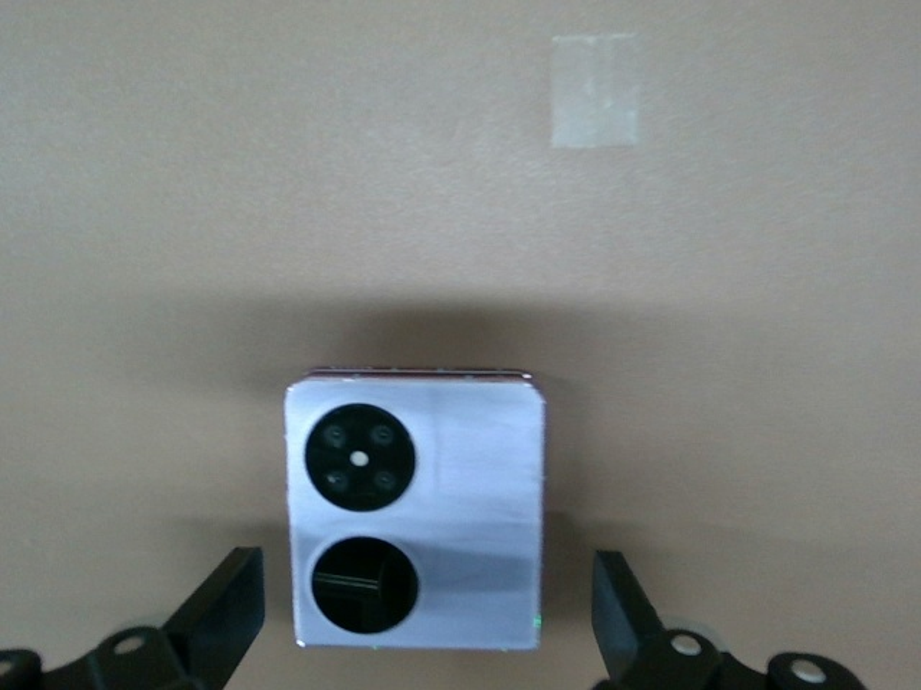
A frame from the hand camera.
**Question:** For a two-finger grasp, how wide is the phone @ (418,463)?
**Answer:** Approx. 72 millimetres.

